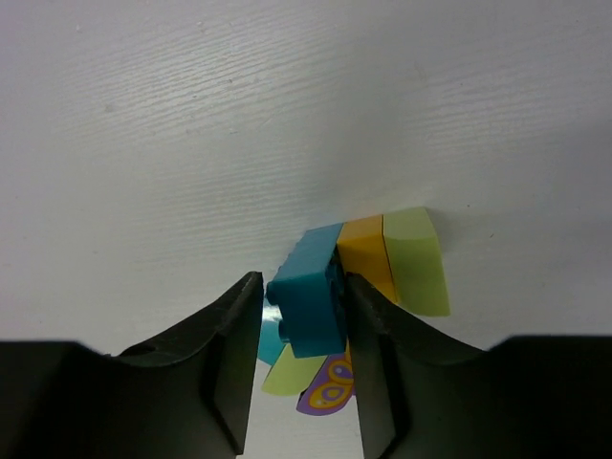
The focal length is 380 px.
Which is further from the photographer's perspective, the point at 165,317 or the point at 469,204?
the point at 165,317

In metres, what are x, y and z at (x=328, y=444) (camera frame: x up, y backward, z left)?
(-0.129, -0.223, -0.015)

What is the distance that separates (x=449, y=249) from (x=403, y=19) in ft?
0.340

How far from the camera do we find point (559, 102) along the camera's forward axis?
0.154 metres

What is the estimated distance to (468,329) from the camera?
0.187m

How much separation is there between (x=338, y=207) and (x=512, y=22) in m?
0.104

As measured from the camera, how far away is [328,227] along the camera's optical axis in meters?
0.183

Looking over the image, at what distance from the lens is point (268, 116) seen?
0.178 m

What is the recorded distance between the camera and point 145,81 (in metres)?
0.185

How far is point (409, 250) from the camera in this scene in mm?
137

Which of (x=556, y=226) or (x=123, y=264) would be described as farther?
(x=123, y=264)

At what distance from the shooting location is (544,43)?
14.9cm

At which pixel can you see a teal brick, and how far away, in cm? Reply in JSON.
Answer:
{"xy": [308, 306], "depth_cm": 12.9}

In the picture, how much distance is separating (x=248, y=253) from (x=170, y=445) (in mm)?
141

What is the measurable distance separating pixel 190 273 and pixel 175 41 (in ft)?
0.388

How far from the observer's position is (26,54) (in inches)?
7.59

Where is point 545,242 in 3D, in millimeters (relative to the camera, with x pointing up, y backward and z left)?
(-7, -169, -110)

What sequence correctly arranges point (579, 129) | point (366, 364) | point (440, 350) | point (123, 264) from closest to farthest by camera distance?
point (440, 350) < point (366, 364) < point (579, 129) < point (123, 264)
